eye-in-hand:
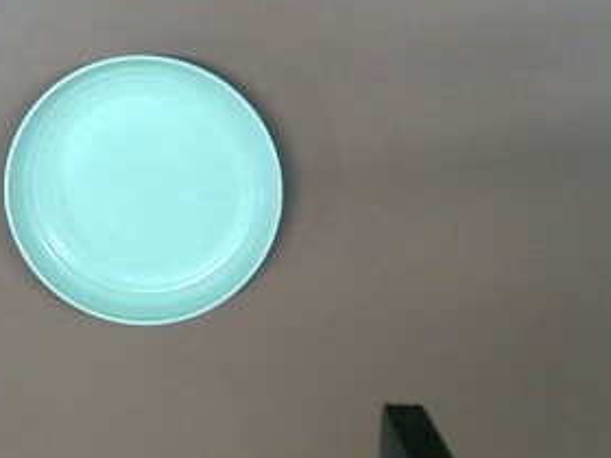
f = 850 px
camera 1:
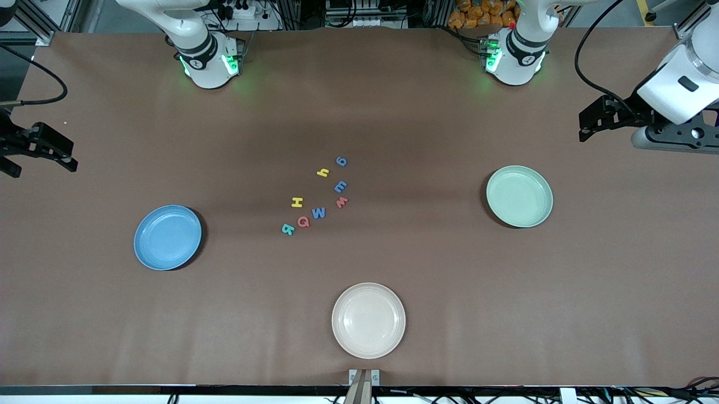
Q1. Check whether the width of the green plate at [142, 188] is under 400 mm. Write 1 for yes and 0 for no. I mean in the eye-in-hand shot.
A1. 1

